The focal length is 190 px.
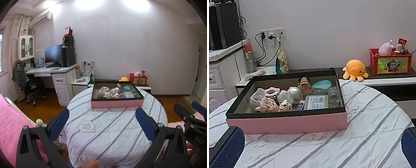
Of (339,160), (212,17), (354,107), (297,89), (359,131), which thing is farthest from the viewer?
(212,17)

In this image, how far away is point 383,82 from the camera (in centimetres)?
129.5

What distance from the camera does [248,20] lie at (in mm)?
1600

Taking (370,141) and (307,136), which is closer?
(370,141)

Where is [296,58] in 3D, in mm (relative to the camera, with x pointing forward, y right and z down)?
(1685, -146, -228)

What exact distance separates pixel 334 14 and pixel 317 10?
147 millimetres

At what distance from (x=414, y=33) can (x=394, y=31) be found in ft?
0.607

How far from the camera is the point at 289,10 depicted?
4.993 feet

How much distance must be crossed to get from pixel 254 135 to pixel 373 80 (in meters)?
1.096

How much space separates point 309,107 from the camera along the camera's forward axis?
44.5 centimetres

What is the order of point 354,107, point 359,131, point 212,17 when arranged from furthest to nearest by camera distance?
point 212,17
point 354,107
point 359,131

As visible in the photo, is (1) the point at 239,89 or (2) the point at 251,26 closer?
(1) the point at 239,89

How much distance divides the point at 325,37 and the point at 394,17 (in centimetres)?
62.9

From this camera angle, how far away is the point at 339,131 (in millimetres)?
405

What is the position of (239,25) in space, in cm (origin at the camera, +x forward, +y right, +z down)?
(161.2, -68.9, -54.4)

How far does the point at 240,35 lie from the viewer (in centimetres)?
158.6

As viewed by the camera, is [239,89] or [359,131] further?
[239,89]

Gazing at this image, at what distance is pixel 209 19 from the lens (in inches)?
50.29

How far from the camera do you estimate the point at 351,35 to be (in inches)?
60.62

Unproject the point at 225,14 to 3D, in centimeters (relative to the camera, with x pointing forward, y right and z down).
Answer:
(132.0, -70.9, -54.8)

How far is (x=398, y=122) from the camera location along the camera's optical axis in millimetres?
397

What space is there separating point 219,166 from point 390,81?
1.360 m

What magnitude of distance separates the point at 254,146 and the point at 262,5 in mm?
1450
